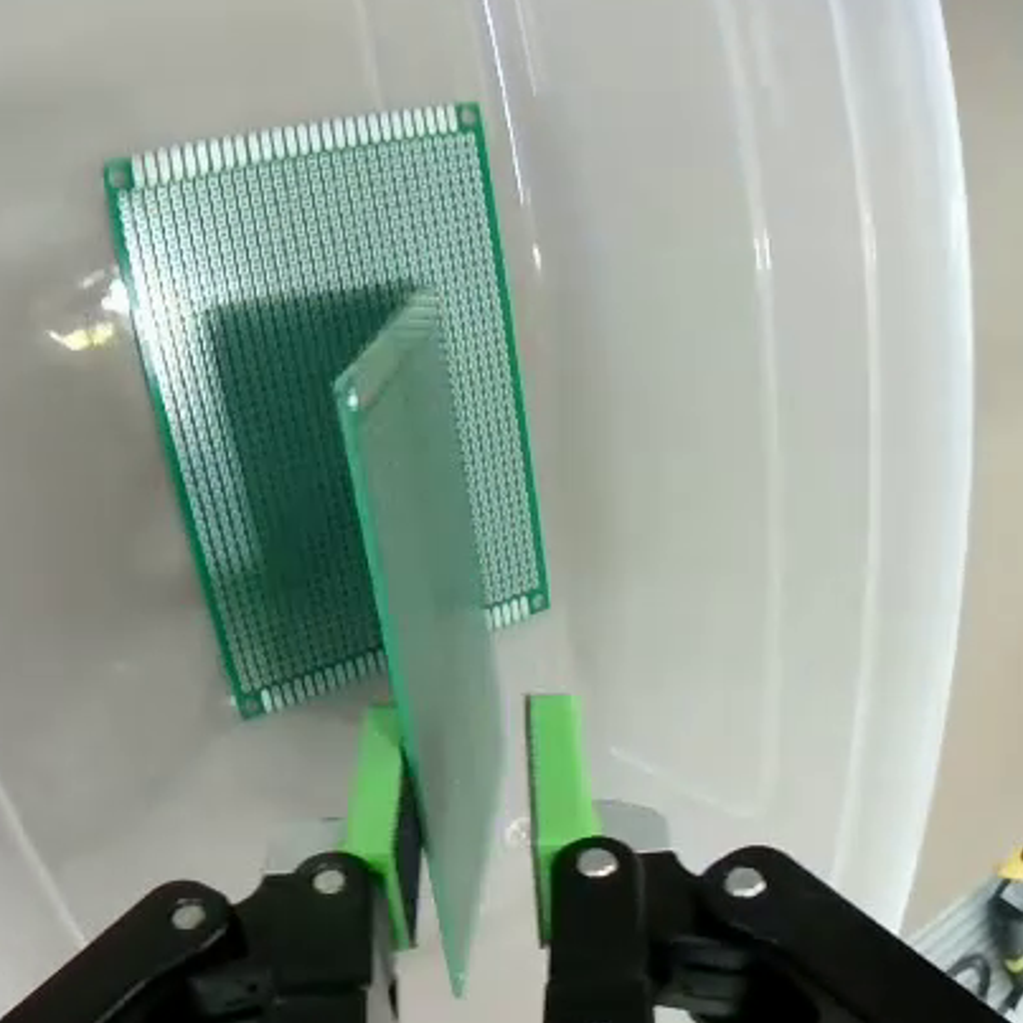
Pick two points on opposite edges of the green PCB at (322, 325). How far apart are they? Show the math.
Real span ≈ 12.2 cm
Endpoints: (289, 127), (379, 668)
Span in pixels = √((379 - 289)² + (668 - 127)²) = 548 px
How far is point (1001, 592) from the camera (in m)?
0.32
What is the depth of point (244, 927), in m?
0.10
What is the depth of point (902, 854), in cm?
15.3
